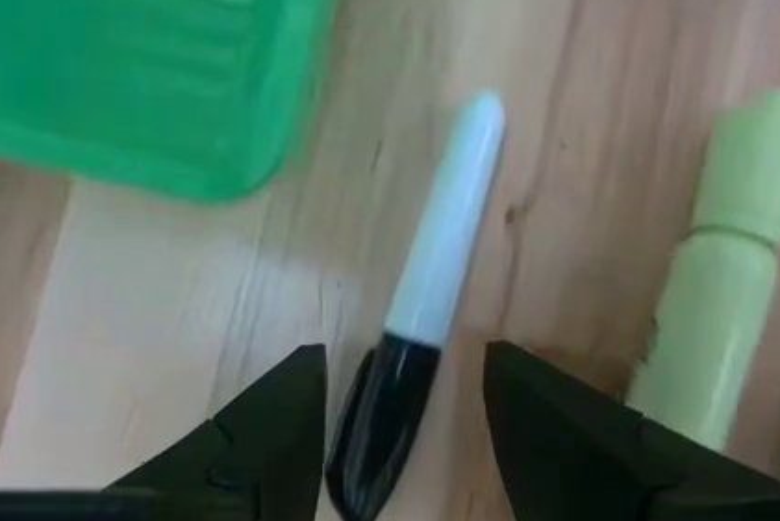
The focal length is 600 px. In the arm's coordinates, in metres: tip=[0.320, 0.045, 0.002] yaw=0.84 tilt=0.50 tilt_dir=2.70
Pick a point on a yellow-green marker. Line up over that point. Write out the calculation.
Yellow-green marker: pixel (723, 264)
Where the gripper would land: (413, 372)
Error right in the picture ≈ 0.054 m
Error up in the picture ≈ 0.019 m
Picture right, in the arm's axes = (cos(yaw), sin(yaw)) = (cos(0.84), sin(0.84)) = (0.667, 0.745)
Picture up, in the arm's axes = (-sin(yaw), cos(yaw)) = (-0.745, 0.667)
Move = error right * picture right + error up * picture up = 0.054 * (0.667, 0.745) + 0.019 * (-0.745, 0.667) = (0.022, 0.053) m
New position = tip + move = (0.320, 0.045) + (0.022, 0.053) = (0.342, 0.098) m
Length of the move = sqrt(0.022^2 + 0.053^2) = 0.057 m
Lined up before moving (within 0.02 m)? 0.057 >= 0.02, so no
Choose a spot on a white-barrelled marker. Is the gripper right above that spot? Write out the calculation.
White-barrelled marker: pixel (440, 245)
Where the gripper would land: (413, 372)
Error right in the picture ≈ 0.005 m
Error up in the picture ≈ 0.025 m
Picture right, in the arm's axes = (cos(yaw), sin(yaw)) = (cos(0.84), sin(0.84)) = (0.667, 0.745)
Picture up, in the arm's axes = (-sin(yaw), cos(yaw)) = (-0.745, 0.667)
Move = error right * picture right + error up * picture up = 0.005 * (0.667, 0.745) + 0.025 * (-0.745, 0.667) = (-0.015, 0.020) m
New position = tip + move = (0.320, 0.045) + (-0.015, 0.020) = (0.305, 0.065) m
Length of the move = sqrt((-0.015)^2 + 0.020^2) = 0.025 m
Lined up (within 0.02 m)? 0.025 >= 0.02, so no
